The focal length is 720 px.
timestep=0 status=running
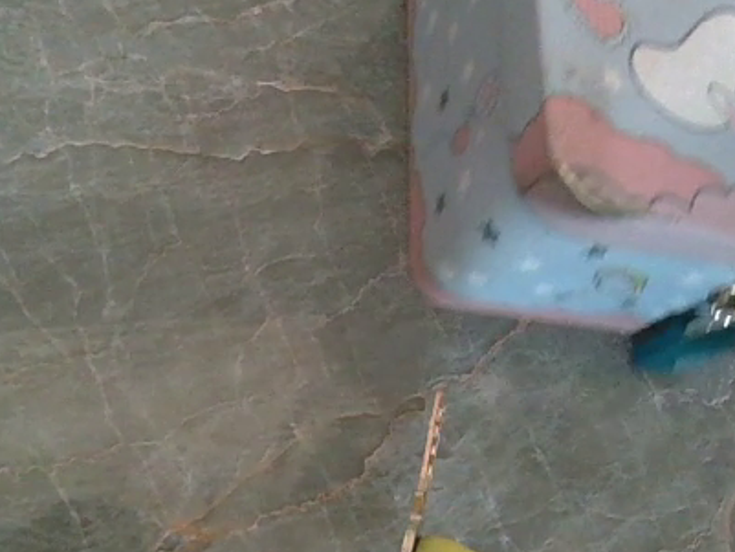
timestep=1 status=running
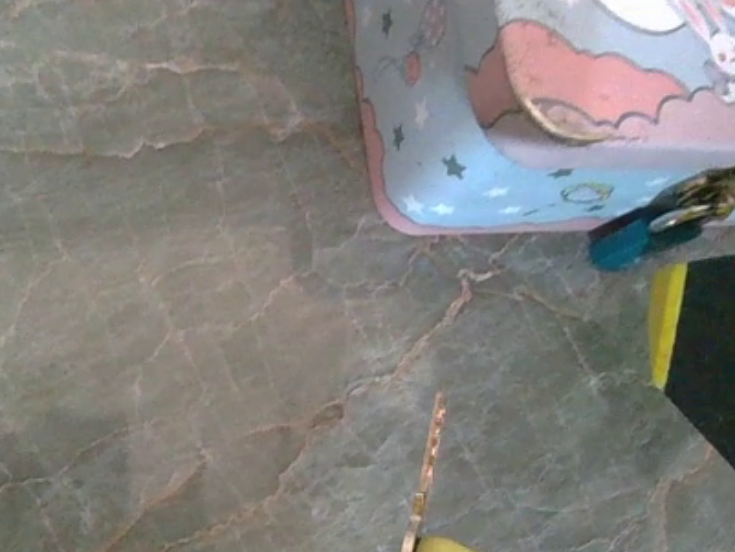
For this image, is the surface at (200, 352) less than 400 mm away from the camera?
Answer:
yes
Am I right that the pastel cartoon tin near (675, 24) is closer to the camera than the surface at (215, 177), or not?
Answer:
yes
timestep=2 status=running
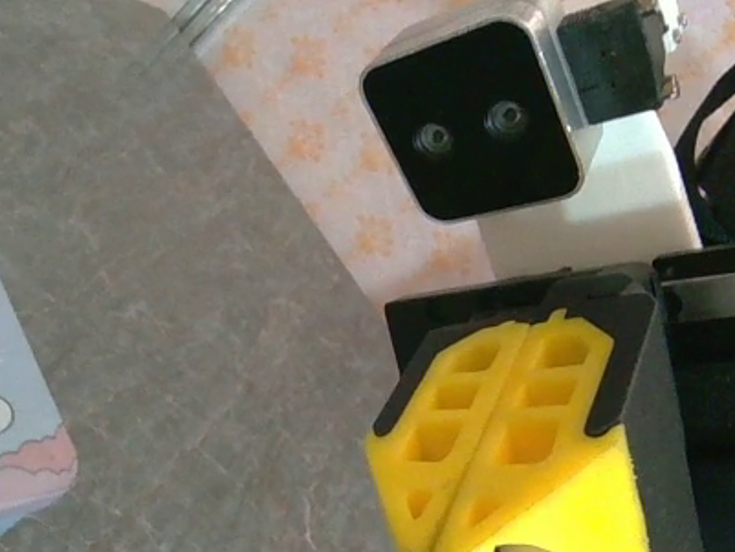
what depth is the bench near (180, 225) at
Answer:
The depth is 597 mm.
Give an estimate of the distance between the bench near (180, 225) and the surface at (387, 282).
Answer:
About 307 mm, straight-line.
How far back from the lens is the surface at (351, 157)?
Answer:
849 mm or so.
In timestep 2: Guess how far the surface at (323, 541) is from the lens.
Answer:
The surface at (323, 541) sits about 484 mm away.
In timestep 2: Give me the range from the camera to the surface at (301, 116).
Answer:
The depth is 869 mm.
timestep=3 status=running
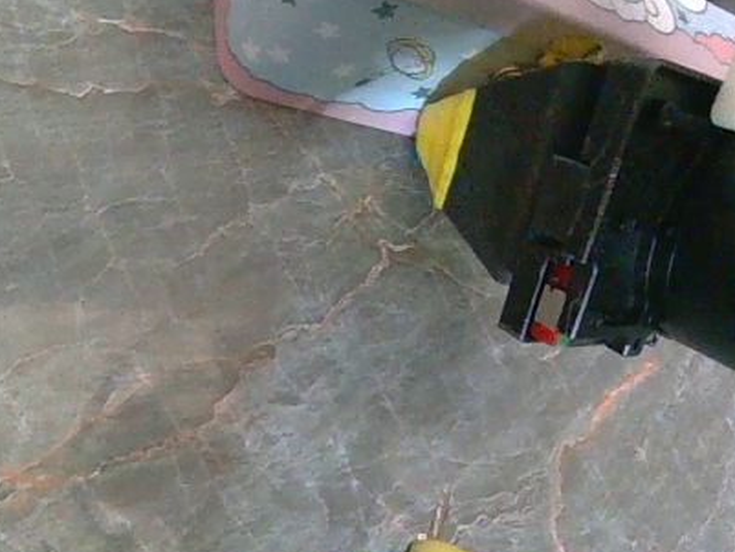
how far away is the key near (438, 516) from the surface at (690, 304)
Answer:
Just about 99 mm.
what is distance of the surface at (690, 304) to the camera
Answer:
I'd say 155 mm.
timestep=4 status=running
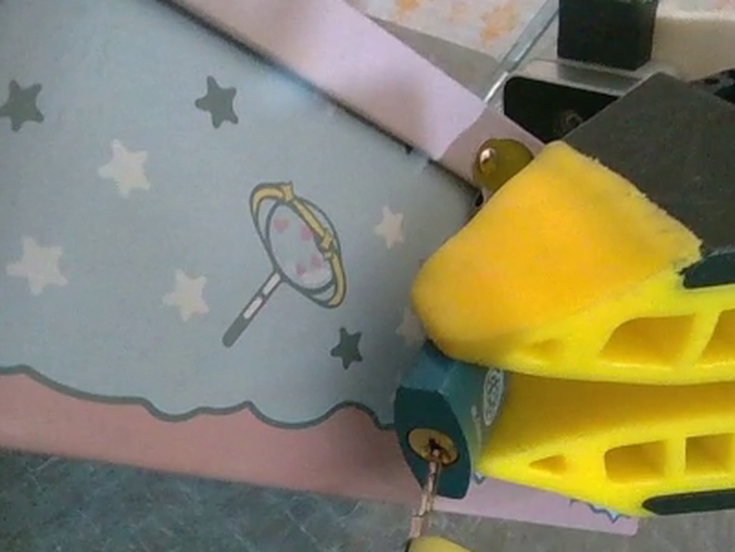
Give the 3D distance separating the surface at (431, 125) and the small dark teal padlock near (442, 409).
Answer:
The distance is about 51 mm.
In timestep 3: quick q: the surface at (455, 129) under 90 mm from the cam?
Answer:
no
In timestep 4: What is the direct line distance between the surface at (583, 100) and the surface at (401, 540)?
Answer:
~163 mm
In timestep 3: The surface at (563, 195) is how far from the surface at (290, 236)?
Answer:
Around 89 mm, point to point.
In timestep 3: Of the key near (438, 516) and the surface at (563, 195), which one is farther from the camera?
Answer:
The key near (438, 516), by depth.
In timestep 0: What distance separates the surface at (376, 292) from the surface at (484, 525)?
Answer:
Around 70 mm, point to point.
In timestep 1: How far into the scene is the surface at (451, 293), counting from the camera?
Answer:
Approximately 210 mm.
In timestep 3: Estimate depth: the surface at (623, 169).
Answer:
Roughly 147 mm.
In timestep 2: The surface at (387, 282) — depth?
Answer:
About 843 mm.
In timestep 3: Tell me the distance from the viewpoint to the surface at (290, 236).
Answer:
215 mm from the camera.
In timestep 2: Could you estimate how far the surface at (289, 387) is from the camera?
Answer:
I'd estimate 571 mm.
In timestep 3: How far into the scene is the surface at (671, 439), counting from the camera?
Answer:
Approximately 284 mm.
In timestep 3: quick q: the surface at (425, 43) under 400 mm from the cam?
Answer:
yes
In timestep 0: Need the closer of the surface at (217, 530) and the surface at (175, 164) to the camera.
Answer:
Going with the surface at (217, 530).
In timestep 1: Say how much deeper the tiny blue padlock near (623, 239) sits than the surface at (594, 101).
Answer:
Depth difference is 69 mm.
